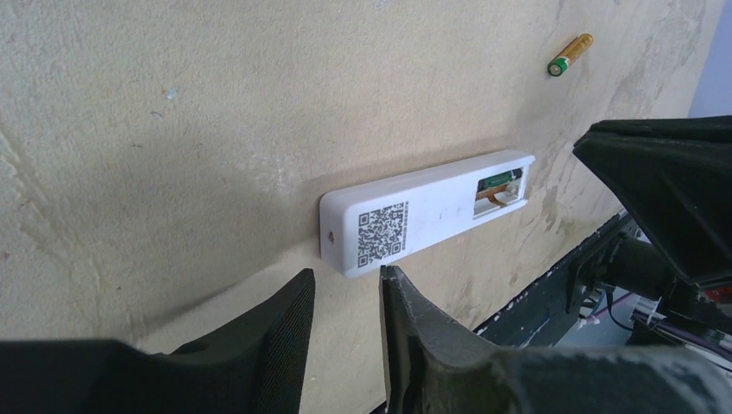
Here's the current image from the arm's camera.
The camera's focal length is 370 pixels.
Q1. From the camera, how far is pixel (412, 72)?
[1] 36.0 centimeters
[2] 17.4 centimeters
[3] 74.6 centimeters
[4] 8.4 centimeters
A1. [2]

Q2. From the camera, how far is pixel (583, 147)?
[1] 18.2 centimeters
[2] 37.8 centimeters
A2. [1]

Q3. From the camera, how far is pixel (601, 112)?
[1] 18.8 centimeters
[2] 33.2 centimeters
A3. [2]

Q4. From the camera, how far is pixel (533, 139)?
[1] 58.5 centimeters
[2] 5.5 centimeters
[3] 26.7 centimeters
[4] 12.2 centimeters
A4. [3]

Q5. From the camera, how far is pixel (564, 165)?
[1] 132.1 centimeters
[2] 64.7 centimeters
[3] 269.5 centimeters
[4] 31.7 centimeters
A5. [4]

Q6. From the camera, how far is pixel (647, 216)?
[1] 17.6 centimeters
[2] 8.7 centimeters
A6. [1]

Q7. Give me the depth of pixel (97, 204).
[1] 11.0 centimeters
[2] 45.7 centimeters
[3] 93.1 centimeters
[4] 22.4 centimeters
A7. [1]

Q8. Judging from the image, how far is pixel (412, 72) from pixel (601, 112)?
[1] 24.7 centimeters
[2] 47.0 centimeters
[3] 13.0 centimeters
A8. [1]

